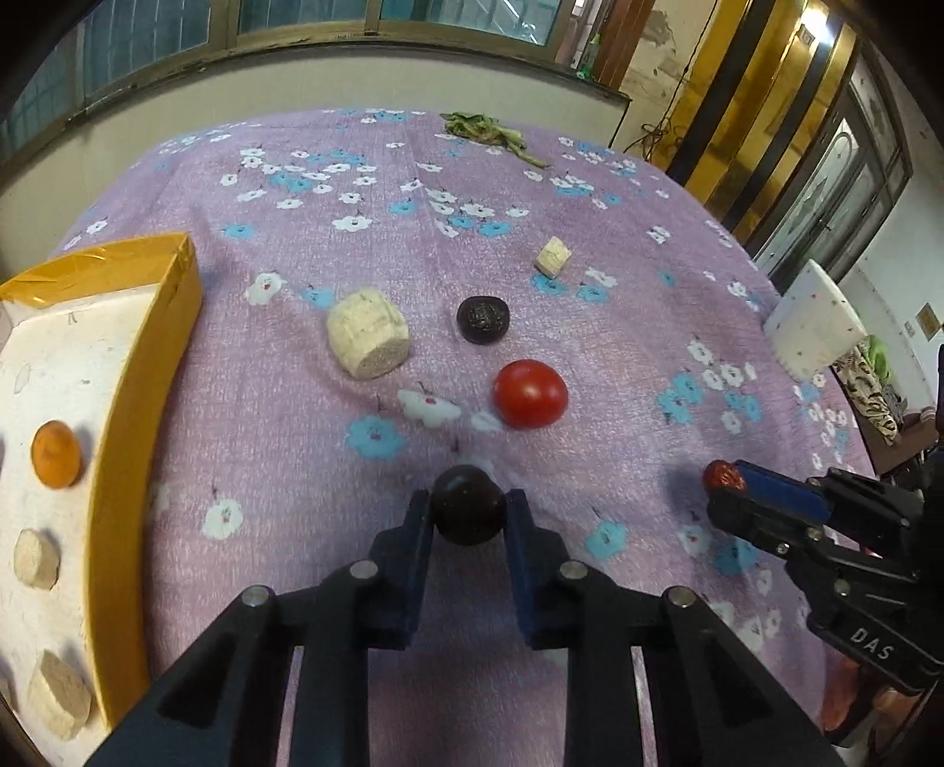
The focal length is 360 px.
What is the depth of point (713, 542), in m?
0.148
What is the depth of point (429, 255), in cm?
21.0
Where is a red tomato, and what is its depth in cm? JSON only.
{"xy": [529, 392], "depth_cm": 14.4}
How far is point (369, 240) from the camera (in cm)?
21.0
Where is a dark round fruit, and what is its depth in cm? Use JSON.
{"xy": [466, 501], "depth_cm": 11.2}
